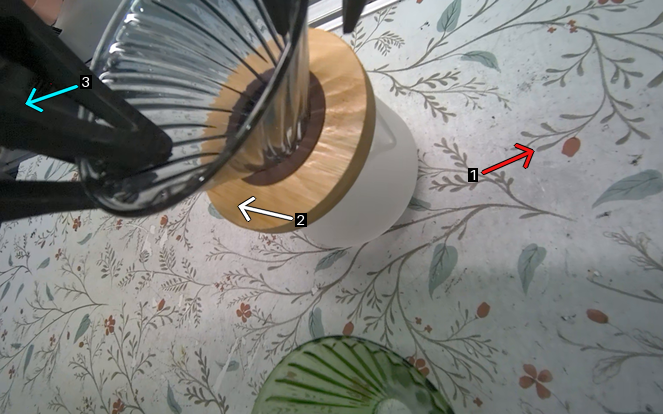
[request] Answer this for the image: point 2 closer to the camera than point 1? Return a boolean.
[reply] true
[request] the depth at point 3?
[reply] ~8.4 centimeters
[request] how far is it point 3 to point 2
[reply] ~8.1 centimeters
